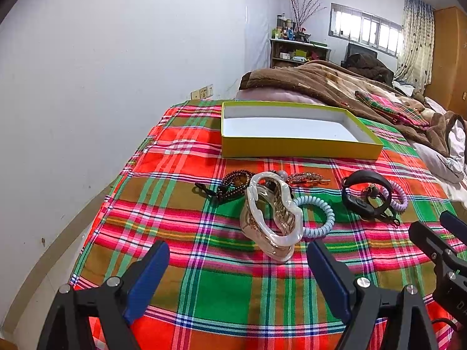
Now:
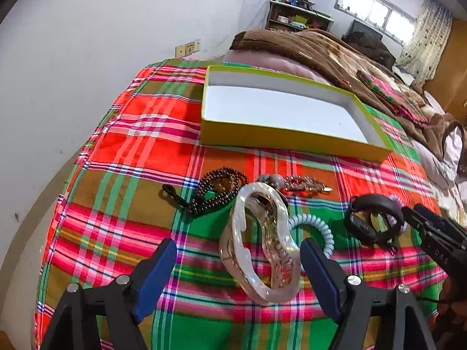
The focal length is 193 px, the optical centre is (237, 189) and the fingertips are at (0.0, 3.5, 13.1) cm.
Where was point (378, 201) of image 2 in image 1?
[367, 174]
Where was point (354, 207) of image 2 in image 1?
[346, 183]
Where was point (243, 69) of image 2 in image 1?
[252, 103]
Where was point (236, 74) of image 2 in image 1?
[247, 107]
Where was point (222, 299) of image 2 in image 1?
[243, 259]
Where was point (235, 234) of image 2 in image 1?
[250, 200]
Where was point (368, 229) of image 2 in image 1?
[365, 205]
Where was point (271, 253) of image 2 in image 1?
[281, 222]
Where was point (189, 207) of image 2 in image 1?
[216, 194]
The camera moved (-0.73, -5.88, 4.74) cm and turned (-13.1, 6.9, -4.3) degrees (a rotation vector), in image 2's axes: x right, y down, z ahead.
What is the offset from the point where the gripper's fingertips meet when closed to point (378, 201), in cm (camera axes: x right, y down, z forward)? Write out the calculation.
Same point in image 1: (367, 174)
Lens distortion: large, but it has little effect on this depth
With the camera's turn undone = (367, 174) rotated by (13.1, -6.9, 4.3) degrees = (342, 140)
Parallax in y = 140 - 201 = -61 px
Pixels from centre = 140 - 189 = -49 px
Depth = (focal length * move down - pixels from centre * move ahead) / parallax = (193 * (-5.88) - (-49) * 4.74) / (-61) = (-1134.84 - (-232.26)) / (-61) = -902.58 / (-61) = 14.8 cm
Right of the camera ~ 13.5 cm
Down from the camera ~ 1.2 cm
Offset = (right, down, depth) - fingertips = (13.5, 1.2, 14.8) - (0.0, 3.5, 13.1) = (13.5, -2.3, 1.7) cm
Would the fingertips close on that exact spot? no
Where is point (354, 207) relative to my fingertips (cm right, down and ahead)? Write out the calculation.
Same point in image 1: (346, 183)
Lens distortion: large, but it has little effect on this depth
With the camera's turn undone = (346, 183) rotated by (13.1, -6.9, 4.3) degrees = (321, 147)
Parallax in y = 147 - 207 = -60 px
Pixels from centre = 147 - 189 = -42 px
Depth = (focal length * move down - pixels from centre * move ahead) / parallax = (193 * (-5.88) - (-42) * 4.74) / (-60) = (-1134.84 - (-199.08)) / (-60) = -935.76 / (-60) = 15.6 cm
Right of the camera ~ 11.0 cm
Down from the camera ~ 1.7 cm
Offset = (right, down, depth) - fingertips = (11.0, 1.7, 15.6) - (0.0, 3.5, 13.1) = (11.0, -1.8, 2.5) cm
Would the fingertips close on that exact spot? no
